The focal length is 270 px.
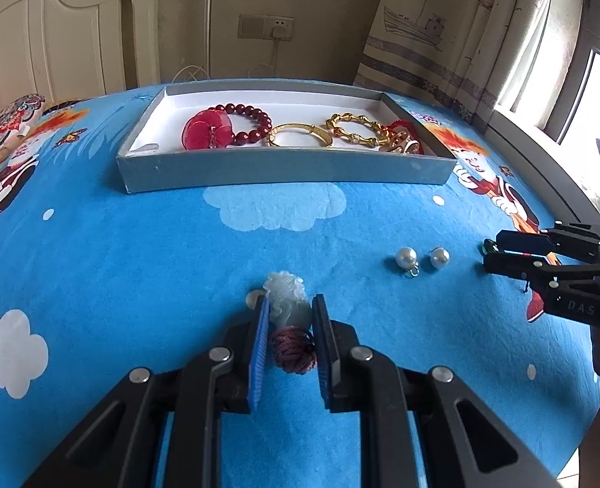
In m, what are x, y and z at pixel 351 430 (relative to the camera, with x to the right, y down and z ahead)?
(0.024, 0.085, 0.099)

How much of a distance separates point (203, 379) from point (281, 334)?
47mm

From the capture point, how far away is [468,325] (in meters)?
0.141

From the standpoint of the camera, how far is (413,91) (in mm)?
564

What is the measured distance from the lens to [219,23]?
594mm

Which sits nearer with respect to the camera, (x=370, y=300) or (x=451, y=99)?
(x=370, y=300)

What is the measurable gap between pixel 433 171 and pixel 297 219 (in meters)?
0.143

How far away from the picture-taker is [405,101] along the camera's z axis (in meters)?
0.420

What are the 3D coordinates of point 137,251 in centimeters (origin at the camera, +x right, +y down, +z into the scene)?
(-9.9, 0.5, 14.1)

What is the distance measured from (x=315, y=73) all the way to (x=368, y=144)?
2.427 feet

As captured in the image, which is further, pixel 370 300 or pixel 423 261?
pixel 423 261

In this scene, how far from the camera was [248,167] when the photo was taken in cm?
17.9

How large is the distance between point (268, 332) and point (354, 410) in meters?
0.055

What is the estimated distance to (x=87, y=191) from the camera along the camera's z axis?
166mm

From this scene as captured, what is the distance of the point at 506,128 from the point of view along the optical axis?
0.347 metres

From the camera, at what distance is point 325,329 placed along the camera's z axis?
8.8 cm

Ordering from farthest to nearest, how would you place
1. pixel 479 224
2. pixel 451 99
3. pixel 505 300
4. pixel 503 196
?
pixel 451 99 > pixel 503 196 > pixel 479 224 > pixel 505 300
